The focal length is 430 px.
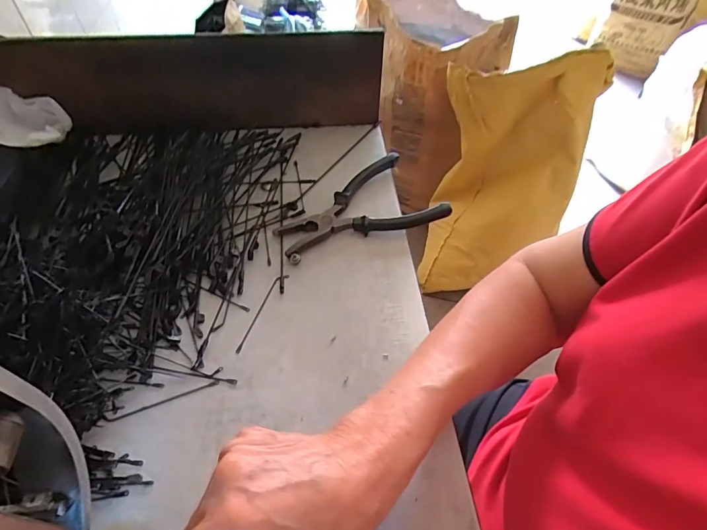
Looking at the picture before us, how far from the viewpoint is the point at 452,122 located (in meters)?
1.158

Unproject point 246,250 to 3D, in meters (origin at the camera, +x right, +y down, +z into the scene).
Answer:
(-0.105, -0.014, 0.414)

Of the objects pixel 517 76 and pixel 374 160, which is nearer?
pixel 374 160

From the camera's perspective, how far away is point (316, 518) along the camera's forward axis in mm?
192

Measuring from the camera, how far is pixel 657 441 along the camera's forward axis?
200 millimetres

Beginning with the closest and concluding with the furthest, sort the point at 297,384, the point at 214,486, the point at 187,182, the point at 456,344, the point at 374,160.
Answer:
1. the point at 214,486
2. the point at 456,344
3. the point at 297,384
4. the point at 187,182
5. the point at 374,160

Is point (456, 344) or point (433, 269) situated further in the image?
point (433, 269)

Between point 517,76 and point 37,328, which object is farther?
point 517,76

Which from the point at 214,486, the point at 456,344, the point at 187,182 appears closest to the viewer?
the point at 214,486

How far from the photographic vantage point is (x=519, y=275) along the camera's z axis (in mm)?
319

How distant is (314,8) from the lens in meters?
1.630

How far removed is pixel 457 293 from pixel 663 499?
108.4 cm

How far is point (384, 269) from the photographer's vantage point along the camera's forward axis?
0.410 m

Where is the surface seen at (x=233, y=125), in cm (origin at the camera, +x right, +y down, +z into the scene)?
(-14.8, -17.2, 52.5)

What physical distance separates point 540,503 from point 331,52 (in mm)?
474

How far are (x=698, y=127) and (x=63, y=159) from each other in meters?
1.609

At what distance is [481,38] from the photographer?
3.356 feet

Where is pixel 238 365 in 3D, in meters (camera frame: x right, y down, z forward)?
(-0.093, 0.082, 0.344)

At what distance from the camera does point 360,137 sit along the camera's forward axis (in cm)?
54.1

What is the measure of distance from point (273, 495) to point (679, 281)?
227 mm

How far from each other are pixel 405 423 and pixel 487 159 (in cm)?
93.9

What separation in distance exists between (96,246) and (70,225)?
3.6cm

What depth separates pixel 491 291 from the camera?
316mm
